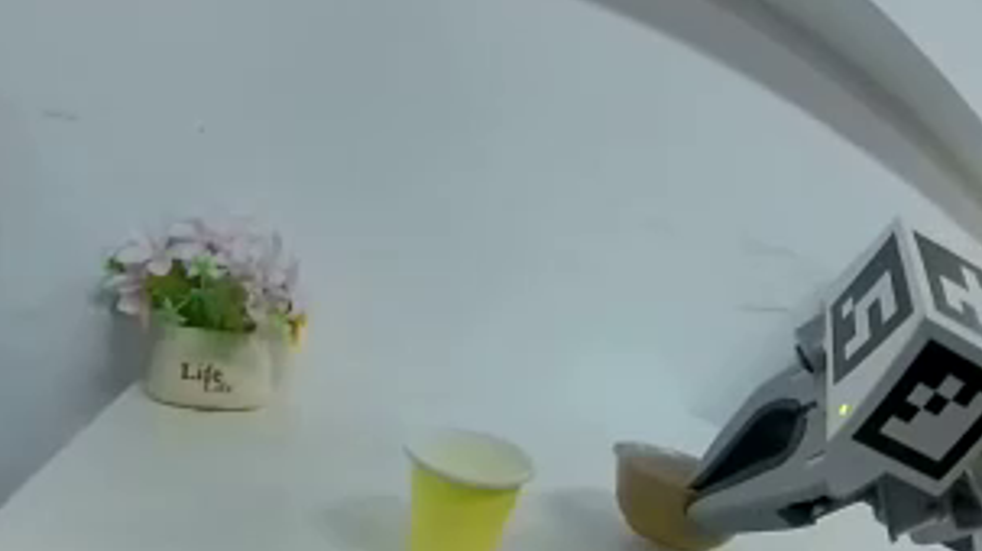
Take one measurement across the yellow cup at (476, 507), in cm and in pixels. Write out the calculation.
Physical span ≈ 5.7 cm
Opposite edges: (409, 507), (513, 507)
Span in pixels = 513 − 409 = 104 px
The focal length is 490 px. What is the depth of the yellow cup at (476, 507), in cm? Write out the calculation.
Depth = focal length × physical span / span in pixels = 490 × 5.7 / 104 = 26.9 cm
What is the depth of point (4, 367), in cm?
47.6
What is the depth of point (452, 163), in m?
0.585
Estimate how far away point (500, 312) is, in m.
0.640
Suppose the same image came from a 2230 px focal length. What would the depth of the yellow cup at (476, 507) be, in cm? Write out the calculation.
Depth = focal length × physical span / span in pixels = 2230 × 5.7 / 104 = 122.2 cm
